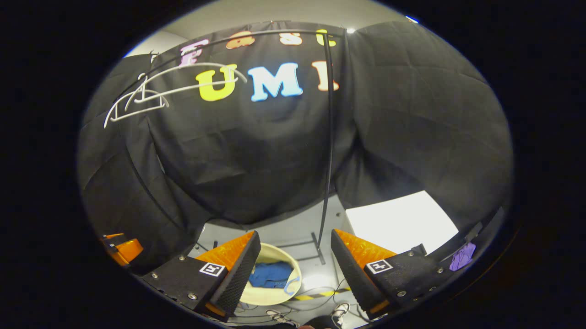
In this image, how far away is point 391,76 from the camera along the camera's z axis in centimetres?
57.2

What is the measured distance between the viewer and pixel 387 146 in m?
0.824

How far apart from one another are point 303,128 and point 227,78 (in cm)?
72.9

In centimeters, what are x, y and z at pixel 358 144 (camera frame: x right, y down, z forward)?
(55.7, -23.5, 117.6)

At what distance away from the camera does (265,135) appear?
3.190 feet

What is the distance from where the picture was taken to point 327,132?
108.1cm

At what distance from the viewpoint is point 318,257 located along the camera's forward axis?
2.945ft

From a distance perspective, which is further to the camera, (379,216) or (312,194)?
(312,194)

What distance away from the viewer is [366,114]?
3.068 ft

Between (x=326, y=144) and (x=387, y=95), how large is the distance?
63.3 centimetres

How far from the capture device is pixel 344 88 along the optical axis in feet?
3.143

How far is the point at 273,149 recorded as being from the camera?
102.1 centimetres

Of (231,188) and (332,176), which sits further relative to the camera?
(332,176)

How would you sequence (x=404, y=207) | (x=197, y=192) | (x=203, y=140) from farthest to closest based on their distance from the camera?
(x=197, y=192) > (x=203, y=140) > (x=404, y=207)

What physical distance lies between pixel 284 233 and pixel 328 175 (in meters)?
0.817

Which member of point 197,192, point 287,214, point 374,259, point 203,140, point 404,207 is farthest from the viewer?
point 287,214

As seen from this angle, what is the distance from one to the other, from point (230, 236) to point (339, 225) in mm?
924

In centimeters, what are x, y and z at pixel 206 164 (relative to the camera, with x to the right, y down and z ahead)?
(-65.2, -3.2, 95.7)

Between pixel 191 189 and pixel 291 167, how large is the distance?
871 mm

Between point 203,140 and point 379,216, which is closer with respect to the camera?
point 379,216

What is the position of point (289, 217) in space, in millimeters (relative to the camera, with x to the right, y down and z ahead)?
(-39, 496, 1238)

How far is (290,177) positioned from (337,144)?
49.4 cm

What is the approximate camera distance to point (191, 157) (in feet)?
2.987
